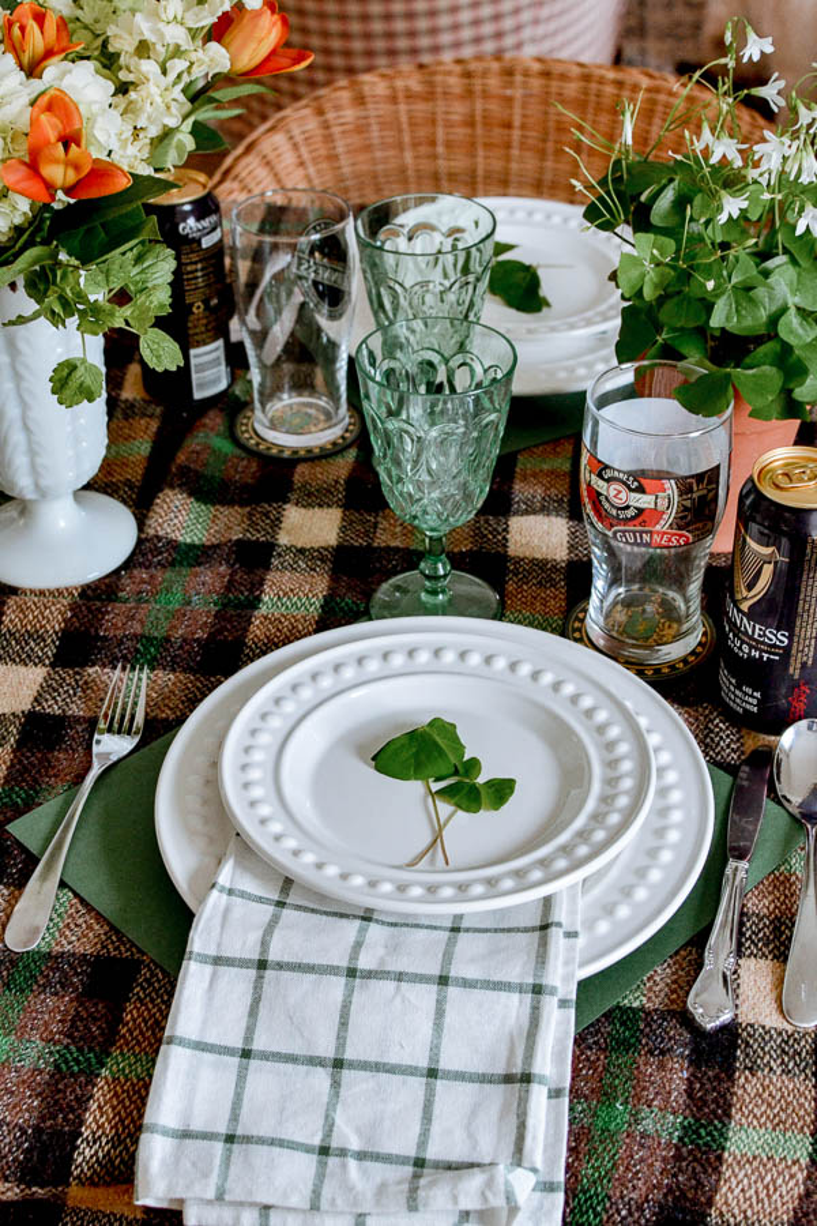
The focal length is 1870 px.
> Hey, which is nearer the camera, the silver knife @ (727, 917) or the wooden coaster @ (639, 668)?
The silver knife.
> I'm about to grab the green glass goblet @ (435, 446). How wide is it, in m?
0.073 m.
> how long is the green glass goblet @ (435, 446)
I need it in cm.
16.9 cm.
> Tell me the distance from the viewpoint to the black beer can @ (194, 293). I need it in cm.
125.8 cm.
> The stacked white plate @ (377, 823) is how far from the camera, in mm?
961 mm.
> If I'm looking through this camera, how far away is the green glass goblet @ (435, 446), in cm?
105.7 cm.
